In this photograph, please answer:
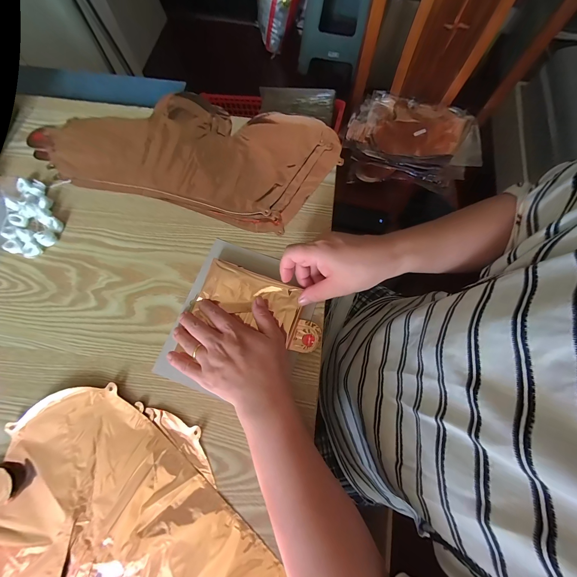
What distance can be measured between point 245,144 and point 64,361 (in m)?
0.40

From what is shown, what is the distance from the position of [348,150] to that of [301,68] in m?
1.36

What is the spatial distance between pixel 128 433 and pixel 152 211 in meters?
0.30

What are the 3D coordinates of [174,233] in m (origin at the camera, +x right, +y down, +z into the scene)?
(-0.165, -0.080, 0.366)

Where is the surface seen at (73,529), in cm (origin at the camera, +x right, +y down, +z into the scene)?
(-23.1, 25.9, 27.0)

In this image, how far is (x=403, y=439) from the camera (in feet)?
0.86

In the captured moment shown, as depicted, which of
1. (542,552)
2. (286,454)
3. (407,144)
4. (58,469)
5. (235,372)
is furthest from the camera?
(407,144)

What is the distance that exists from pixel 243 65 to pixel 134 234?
1.99 metres

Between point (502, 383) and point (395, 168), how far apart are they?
0.65m

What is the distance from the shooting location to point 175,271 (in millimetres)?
349

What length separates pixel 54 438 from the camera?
0.29 metres

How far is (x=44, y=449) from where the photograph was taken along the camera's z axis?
292 mm

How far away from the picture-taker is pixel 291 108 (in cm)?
72.4

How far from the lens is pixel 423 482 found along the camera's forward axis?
8.60 inches

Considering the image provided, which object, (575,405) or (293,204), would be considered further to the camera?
(293,204)

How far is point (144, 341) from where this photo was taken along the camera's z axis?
324 millimetres

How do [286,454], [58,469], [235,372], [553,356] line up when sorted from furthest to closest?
[58,469] > [235,372] > [286,454] > [553,356]

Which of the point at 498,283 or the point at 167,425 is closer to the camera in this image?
the point at 498,283

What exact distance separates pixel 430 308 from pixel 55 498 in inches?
18.61

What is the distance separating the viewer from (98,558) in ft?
0.86

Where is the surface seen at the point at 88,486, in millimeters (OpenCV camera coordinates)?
(-222, 220, 279)

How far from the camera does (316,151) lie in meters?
0.40

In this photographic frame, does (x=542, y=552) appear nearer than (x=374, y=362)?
Yes
